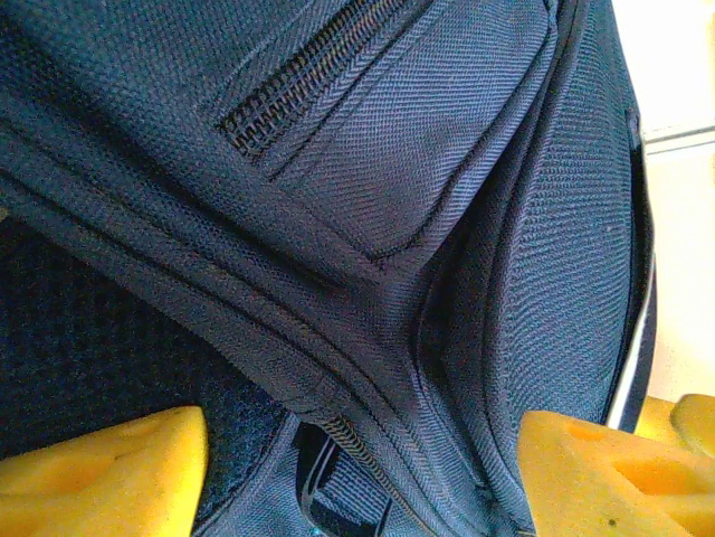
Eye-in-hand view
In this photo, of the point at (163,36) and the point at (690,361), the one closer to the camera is the point at (163,36).
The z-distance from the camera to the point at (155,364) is 3.4 inches.
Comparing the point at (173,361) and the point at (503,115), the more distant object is the point at (503,115).
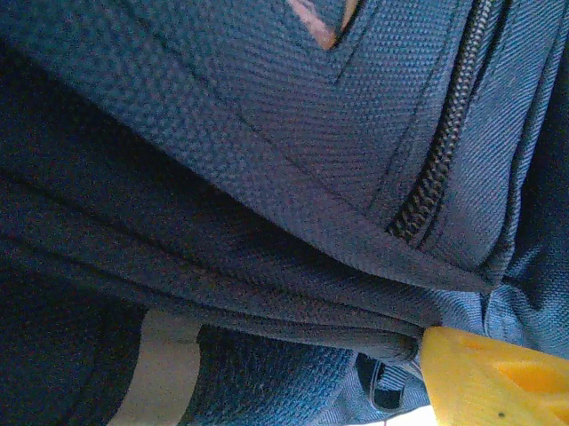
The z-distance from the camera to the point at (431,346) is 3.5 inches.
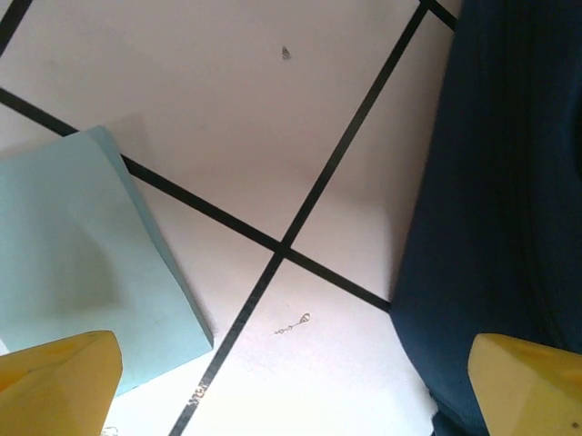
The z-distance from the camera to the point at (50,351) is 3.1 inches.
